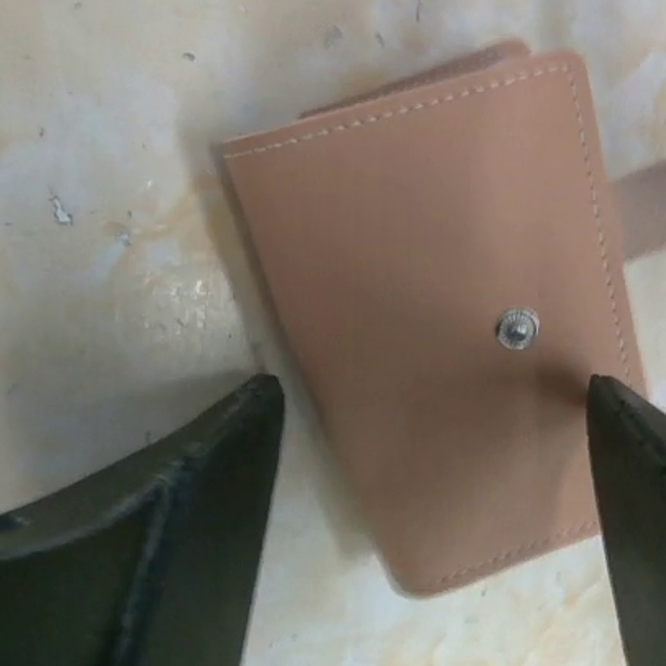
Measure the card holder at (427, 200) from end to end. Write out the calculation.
Actual span ≈ 10.6 cm
Endpoints: (392, 85), (559, 546)
Span in the image = √((559 - 392)² + (546 - 85)²) = 490 px
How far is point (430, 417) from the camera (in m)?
0.149
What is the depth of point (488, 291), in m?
0.144
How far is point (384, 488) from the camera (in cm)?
15.2
